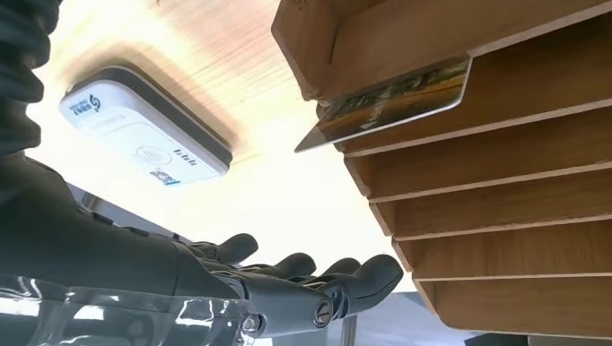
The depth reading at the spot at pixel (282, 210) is 0.45m.
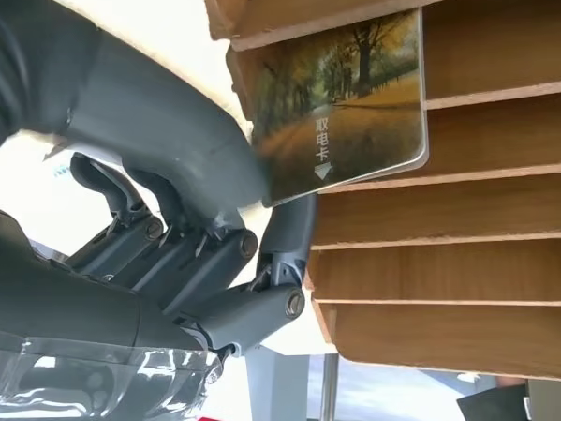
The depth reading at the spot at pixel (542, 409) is 0.27m.
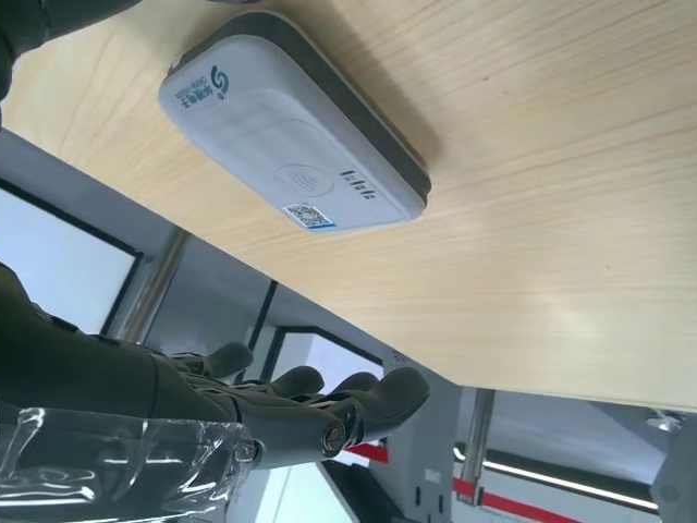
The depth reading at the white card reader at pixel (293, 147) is 0.21m.
